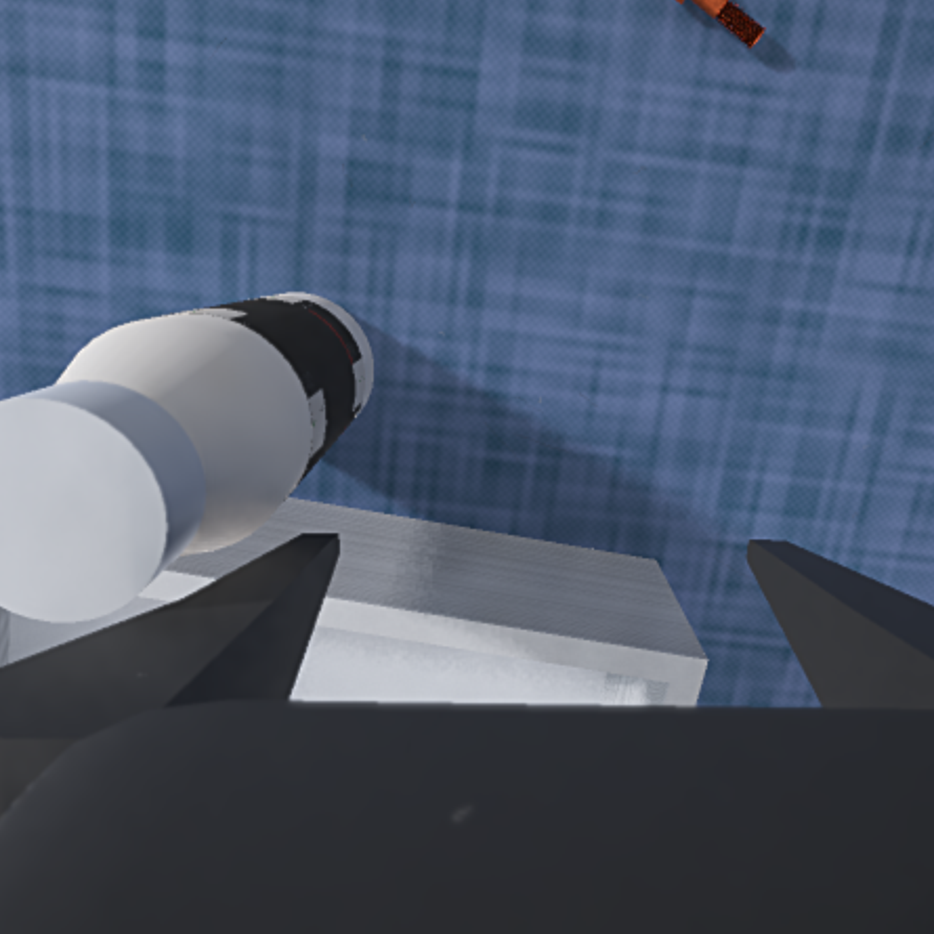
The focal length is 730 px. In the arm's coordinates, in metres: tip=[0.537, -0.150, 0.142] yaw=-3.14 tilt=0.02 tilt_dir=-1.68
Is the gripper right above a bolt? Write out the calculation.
Bolt: at (714, 3)
Spot straight below the gripper: (528, 450)
Offset right in the picture ≈ 0.042 m
Offset up in the picture ≈ 0.118 m
Picture right, in the arm's axes = (cos(yaw), sin(yaw)) = (cos(-3.14), sin(-3.14)) = (-1.000, -0.002)
Picture up, in the arm's axes = (-sin(yaw), cos(yaw)) = (0.002, -1.000)
Move = offset right × picture right + offset up × picture up = 0.042 × (-1.000, -0.002) + 0.118 × (0.002, -1.000) = (-0.042, -0.118) m
New position = tip + move = (0.537, -0.150) + (-0.042, -0.118) = (0.495, -0.268) m
Distance to move = √((-0.042)² + (-0.118)²) = 0.125 m
Lined up (within 0.02 m)? 0.125 ≥ 0.02, so no
